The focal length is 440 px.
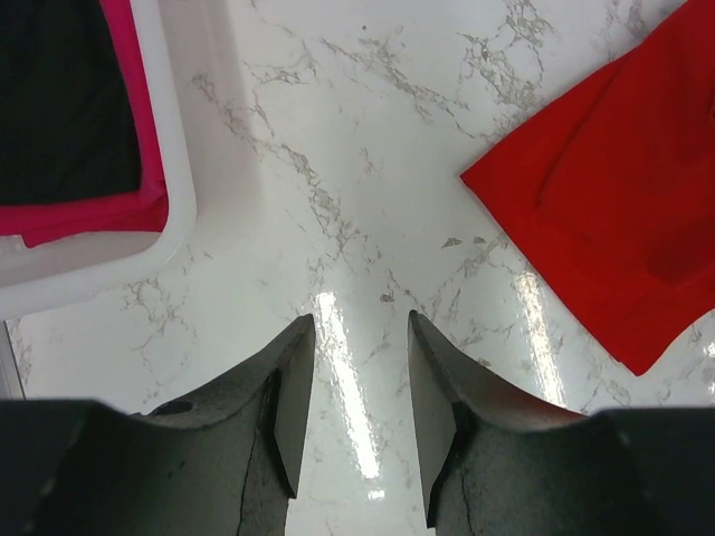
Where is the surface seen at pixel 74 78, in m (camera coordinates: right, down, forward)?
(-0.186, -0.123, 0.279)

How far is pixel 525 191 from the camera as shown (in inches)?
11.85

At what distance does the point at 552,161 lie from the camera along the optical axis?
0.974ft

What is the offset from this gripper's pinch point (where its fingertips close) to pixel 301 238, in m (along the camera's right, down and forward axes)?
(-0.045, -0.042, 0.176)

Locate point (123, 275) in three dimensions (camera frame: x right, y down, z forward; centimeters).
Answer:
(-12.4, 0.3, 22.5)

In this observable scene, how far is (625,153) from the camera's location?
0.916 ft

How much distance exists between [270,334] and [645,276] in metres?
0.270

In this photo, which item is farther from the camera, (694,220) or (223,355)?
(223,355)

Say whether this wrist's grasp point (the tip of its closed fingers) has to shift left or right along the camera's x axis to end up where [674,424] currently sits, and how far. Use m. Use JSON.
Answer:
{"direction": "right", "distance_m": 0.025}

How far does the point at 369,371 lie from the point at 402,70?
0.223 meters

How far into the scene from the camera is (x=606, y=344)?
314 millimetres

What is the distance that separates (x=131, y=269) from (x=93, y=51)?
0.159 m

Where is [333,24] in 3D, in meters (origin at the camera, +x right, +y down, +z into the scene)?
(-0.022, -0.181, 0.320)

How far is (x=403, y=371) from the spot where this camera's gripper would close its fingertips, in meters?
0.188

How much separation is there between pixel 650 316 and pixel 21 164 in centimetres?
44.7

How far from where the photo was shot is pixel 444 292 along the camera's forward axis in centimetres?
32.3

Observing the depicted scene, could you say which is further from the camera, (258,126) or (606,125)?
(258,126)

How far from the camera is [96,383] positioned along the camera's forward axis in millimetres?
334

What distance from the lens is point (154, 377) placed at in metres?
0.332

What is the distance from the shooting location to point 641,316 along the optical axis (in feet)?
1.024

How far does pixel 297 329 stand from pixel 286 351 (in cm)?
2.2

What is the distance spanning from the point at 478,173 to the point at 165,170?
202 mm

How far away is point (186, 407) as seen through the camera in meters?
0.073

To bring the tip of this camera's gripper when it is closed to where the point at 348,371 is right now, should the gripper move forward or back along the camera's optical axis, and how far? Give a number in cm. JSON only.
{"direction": "forward", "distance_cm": 17.8}
